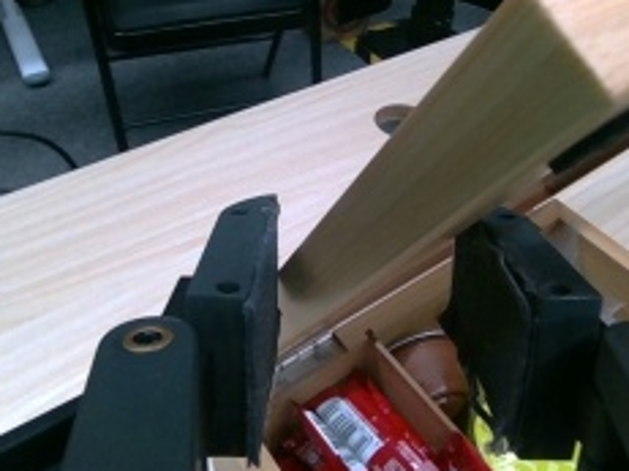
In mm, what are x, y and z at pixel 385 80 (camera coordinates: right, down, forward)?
(66, -146, 552)

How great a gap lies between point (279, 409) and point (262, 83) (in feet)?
4.928

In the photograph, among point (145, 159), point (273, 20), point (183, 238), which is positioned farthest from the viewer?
point (273, 20)

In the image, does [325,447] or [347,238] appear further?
[325,447]

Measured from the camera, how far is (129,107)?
5.092 feet

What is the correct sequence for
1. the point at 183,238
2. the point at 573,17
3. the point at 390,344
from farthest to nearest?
the point at 183,238, the point at 390,344, the point at 573,17

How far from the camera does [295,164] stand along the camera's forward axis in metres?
0.462

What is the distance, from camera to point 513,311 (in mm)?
77

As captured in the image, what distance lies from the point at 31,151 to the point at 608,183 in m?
1.325

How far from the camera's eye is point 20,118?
149.2 cm

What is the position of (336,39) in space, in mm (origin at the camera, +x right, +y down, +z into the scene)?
(68, -619, 1848)

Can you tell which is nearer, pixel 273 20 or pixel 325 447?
pixel 325 447

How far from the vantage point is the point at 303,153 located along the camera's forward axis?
1.553 ft

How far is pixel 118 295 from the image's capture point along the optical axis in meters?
0.369

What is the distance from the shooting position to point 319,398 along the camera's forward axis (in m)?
0.267

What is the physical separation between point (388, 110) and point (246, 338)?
46.9 centimetres

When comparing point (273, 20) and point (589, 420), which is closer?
point (589, 420)

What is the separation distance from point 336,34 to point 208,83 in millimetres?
466

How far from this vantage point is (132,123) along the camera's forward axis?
4.937ft

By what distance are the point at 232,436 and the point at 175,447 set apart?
0.026 m

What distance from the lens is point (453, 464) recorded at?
0.235 meters

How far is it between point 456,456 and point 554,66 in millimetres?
213

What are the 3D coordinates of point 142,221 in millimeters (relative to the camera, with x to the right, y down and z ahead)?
(-120, -10, 413)
